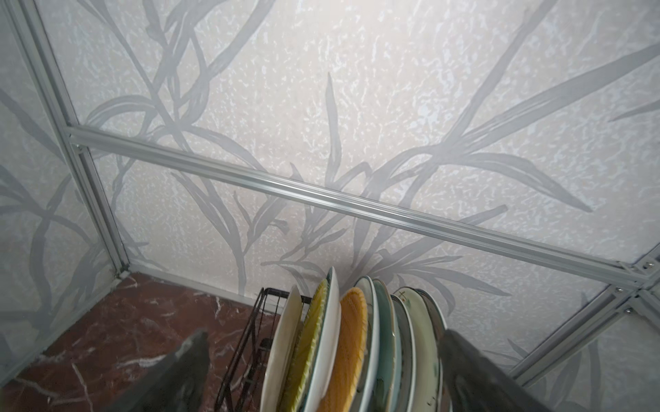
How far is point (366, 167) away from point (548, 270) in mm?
442

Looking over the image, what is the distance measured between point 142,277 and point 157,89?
523mm

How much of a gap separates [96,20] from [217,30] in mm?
239

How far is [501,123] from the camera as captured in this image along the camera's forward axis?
0.380 m

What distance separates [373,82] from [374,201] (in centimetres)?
20.5

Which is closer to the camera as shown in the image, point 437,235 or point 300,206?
point 437,235

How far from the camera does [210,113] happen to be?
468 millimetres

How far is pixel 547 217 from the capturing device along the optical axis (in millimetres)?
438

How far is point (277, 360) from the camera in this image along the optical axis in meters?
0.252

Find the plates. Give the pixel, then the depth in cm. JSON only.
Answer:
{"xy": [344, 352], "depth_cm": 30.1}

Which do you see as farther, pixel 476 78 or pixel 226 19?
pixel 226 19

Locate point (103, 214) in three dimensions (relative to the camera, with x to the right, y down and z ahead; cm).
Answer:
(-60.3, 1.9, 63.8)

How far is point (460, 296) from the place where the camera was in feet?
1.879

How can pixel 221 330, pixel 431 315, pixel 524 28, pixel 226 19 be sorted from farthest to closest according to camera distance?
pixel 221 330, pixel 226 19, pixel 524 28, pixel 431 315

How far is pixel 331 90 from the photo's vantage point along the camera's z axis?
0.406m

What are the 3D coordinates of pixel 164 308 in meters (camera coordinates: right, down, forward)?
(-0.432, 0.258, 0.634)

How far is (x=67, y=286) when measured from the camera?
0.608 m

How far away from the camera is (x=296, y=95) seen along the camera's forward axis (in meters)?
0.421
